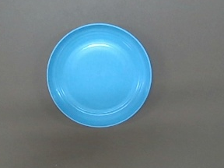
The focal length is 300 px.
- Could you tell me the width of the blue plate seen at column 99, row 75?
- roughly 19.8 cm
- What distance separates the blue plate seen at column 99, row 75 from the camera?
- roughly 58.1 cm
